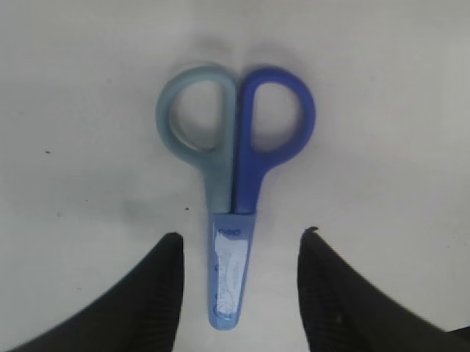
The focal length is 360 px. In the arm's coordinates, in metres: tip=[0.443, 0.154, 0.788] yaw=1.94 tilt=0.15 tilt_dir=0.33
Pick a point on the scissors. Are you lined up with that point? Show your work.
Scissors: at (233, 168)
Where the gripper would land: (242, 224)
Gap right in the picture ≈ -0.003 m
Gap up in the picture ≈ 0.022 m
Picture right, in the arm's axes = (cos(yaw), sin(yaw)) = (cos(1.94), sin(1.94)) = (-0.361, 0.933)
Picture up, in the arm's axes = (-sin(yaw), cos(yaw)) = (-0.933, -0.361)
Move = gap right × picture right + gap up × picture up = -0.003 × (-0.361, 0.933) + 0.022 × (-0.933, -0.361) = (-0.019, -0.011) m
Target = tip + move = (0.443, 0.154) + (-0.019, -0.011) = (0.424, 0.143) m
Length of the move = √((-0.019)² + (-0.011)²) = 0.022 m
Lined up (within 0.02 m)? 0.022 ≥ 0.02, so no
